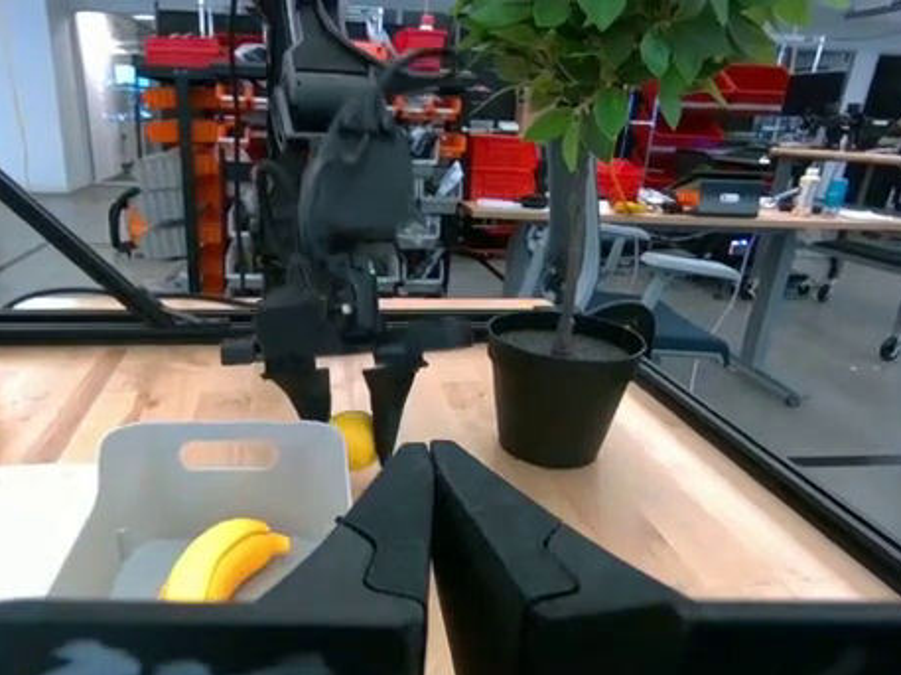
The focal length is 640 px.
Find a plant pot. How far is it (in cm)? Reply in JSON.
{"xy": [560, 393], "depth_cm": 46.1}
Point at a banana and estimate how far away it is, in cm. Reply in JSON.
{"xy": [235, 545], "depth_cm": 34.9}
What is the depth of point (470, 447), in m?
0.521
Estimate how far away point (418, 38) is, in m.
2.354
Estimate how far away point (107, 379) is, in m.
0.621
